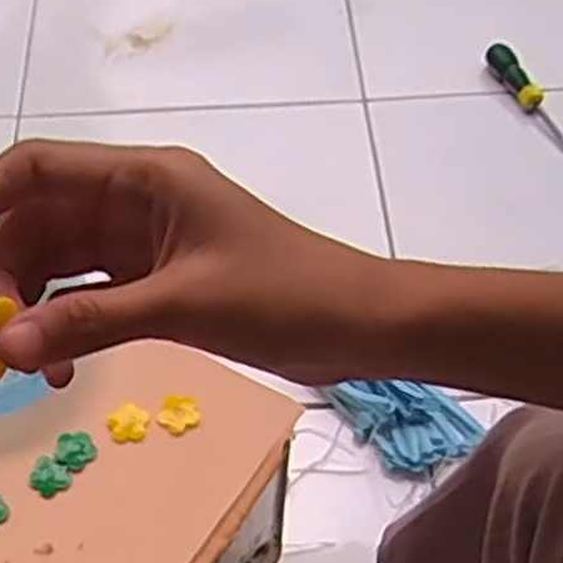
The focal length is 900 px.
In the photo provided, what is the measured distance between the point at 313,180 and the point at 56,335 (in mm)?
794

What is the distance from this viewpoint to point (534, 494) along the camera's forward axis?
1.235ft

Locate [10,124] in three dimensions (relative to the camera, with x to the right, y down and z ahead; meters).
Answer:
(-0.305, -0.176, 0.997)

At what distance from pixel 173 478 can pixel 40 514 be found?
7.6cm

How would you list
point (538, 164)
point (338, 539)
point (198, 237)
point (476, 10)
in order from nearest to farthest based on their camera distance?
point (198, 237) → point (338, 539) → point (538, 164) → point (476, 10)

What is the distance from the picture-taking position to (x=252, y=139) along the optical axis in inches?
39.94

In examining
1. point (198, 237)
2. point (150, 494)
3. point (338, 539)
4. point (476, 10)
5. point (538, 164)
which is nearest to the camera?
point (198, 237)

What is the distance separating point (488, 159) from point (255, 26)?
325 mm

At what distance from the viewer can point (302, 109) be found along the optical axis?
3.304 feet

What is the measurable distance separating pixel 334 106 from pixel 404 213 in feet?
0.462

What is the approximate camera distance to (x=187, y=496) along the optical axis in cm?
48.4

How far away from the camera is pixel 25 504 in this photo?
1.575ft

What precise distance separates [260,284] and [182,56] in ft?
2.821

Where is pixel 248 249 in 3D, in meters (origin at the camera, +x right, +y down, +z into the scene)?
(-0.009, -0.008, 0.245)

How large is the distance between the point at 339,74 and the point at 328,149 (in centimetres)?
10.9

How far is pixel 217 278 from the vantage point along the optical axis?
23.9 cm

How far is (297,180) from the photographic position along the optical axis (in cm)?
101.7

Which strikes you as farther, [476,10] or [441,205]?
[476,10]

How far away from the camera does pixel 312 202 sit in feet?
3.338

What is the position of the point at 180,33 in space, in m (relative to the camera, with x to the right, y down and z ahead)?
(-0.120, -0.292, 1.071)

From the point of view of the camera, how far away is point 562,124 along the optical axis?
3.232ft

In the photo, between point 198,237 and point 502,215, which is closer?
point 198,237

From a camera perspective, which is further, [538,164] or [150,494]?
[538,164]
